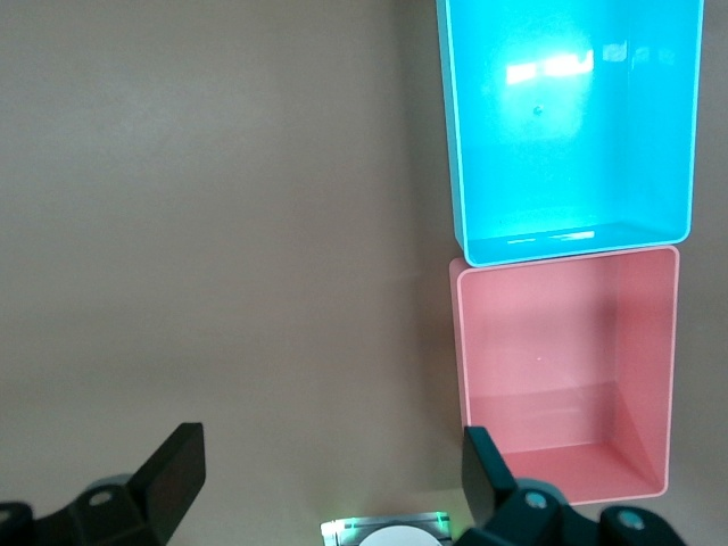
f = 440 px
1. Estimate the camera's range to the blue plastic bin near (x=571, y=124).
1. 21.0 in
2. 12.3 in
1
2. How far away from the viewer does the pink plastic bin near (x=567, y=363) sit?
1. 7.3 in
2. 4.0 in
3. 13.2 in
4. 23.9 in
4
